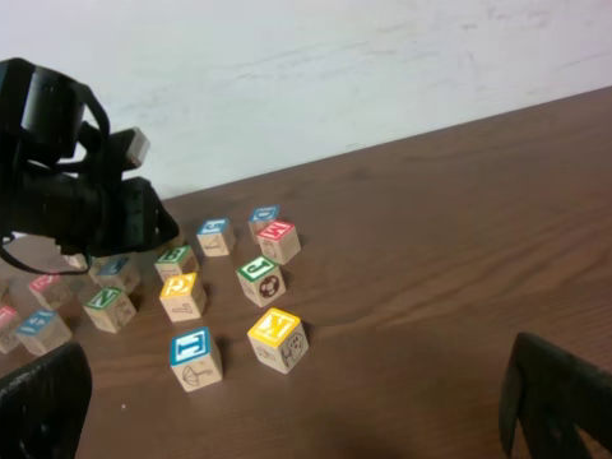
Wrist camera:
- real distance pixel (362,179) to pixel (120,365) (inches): 13.8
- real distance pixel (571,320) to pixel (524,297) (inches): 1.3
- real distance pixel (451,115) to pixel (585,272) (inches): 14.2
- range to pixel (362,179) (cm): 53.7
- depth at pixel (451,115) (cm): 62.1
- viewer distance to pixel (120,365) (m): 0.346
